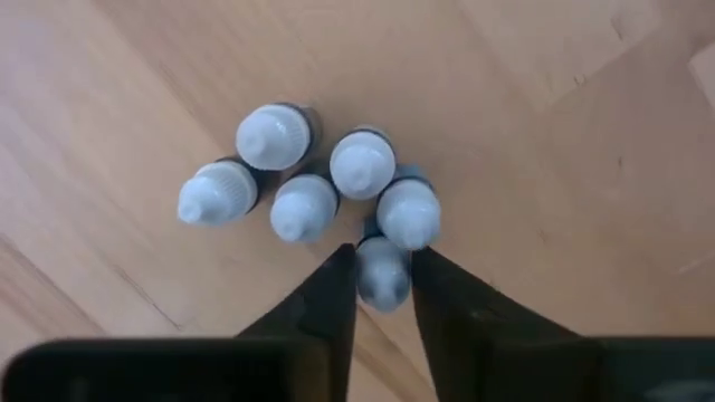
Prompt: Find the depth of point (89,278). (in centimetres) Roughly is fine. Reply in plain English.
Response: The z-distance from the camera to point (89,278) is 15 centimeters.

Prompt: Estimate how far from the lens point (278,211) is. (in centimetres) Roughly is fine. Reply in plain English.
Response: Point (278,211) has a depth from the camera of 10 centimeters.

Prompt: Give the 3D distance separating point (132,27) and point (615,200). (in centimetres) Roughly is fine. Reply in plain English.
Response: In the real scene, point (132,27) and point (615,200) are separated by 18 centimeters, point to point.

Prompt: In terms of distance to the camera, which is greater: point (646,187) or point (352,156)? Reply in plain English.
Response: From the camera's viewpoint, the farther of point (646,187) and point (352,156) is point (646,187).

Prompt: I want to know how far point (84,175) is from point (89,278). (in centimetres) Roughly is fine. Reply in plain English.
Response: The actual distance between point (84,175) and point (89,278) is close to 4 centimeters.

